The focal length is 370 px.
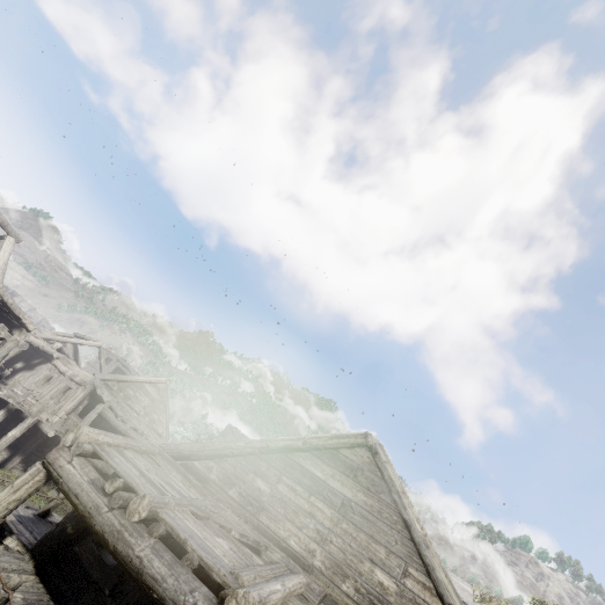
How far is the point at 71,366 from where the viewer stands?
22592 mm

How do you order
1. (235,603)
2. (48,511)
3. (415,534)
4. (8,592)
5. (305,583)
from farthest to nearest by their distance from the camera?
(48,511) → (415,534) → (305,583) → (8,592) → (235,603)

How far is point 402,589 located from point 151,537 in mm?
4435

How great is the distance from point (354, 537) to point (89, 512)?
188 inches

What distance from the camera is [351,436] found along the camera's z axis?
8.23 m

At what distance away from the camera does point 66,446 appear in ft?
22.0

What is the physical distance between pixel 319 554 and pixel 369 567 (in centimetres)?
96

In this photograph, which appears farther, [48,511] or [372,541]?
[48,511]

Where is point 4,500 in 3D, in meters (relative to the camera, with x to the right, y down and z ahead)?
(-5.15, 3.44, 5.99)

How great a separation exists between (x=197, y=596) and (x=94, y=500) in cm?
244

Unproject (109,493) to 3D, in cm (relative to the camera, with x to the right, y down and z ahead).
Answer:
(-329, 328, 598)

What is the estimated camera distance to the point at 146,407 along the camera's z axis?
24.8m

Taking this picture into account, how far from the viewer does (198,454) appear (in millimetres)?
8667

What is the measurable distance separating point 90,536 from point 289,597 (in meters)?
4.68

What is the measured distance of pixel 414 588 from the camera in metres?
6.20

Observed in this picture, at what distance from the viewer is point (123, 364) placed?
144 ft

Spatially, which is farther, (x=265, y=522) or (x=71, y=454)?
(x=265, y=522)

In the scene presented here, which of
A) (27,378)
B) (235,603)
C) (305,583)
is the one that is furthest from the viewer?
(27,378)

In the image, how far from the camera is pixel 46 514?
9432 millimetres

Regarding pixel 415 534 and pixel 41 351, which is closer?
pixel 415 534

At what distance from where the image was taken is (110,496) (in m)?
6.13

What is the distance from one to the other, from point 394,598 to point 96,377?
20.7 meters

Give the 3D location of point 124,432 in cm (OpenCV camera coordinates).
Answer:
(-1046, 778, 2087)
